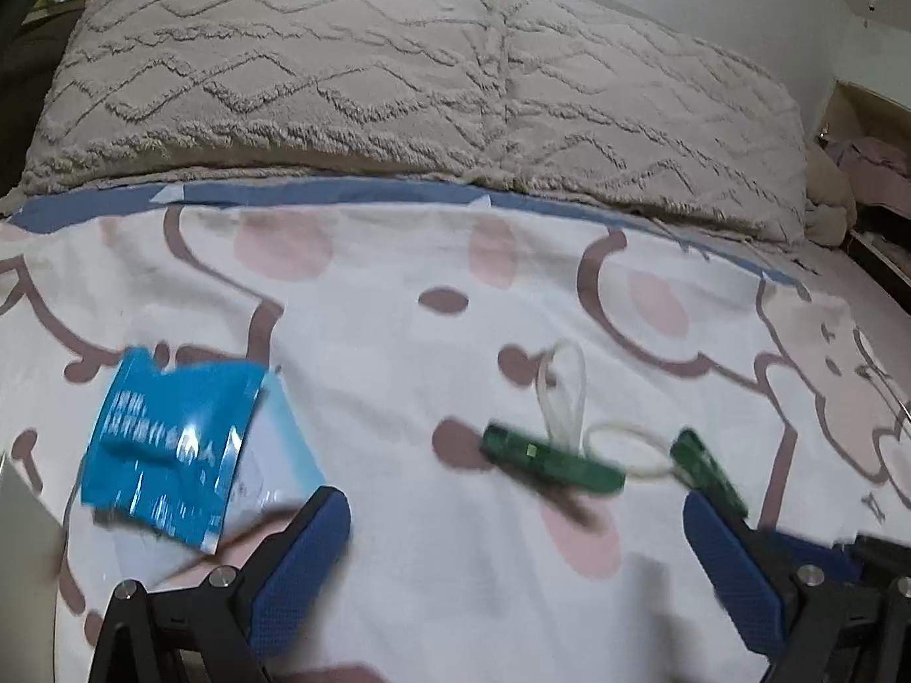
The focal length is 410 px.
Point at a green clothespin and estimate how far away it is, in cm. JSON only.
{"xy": [505, 447], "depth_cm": 13.9}
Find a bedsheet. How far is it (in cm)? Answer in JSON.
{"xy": [484, 631], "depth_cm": 9.8}
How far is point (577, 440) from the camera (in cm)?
15.8
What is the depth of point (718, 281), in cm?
27.0
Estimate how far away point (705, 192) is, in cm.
51.0
